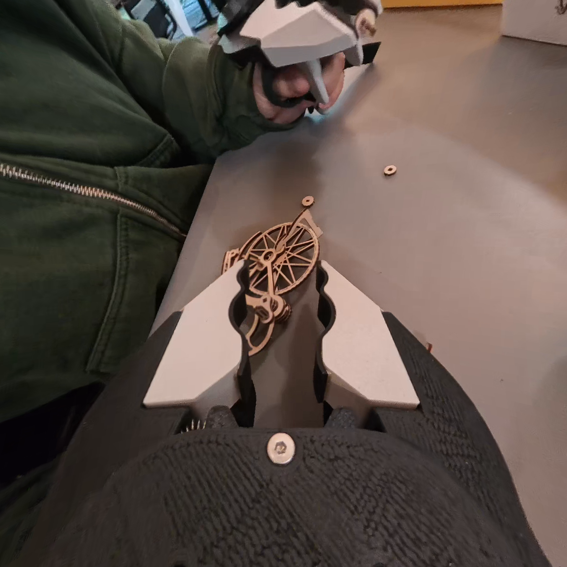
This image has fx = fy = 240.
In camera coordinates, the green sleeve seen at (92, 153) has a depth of 18.5cm.
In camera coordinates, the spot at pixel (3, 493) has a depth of 16.0cm.
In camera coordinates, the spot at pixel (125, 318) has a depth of 19.1cm.
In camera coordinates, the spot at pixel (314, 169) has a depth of 22.8cm.
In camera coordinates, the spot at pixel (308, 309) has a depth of 17.0cm.
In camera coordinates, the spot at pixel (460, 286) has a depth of 13.9cm.
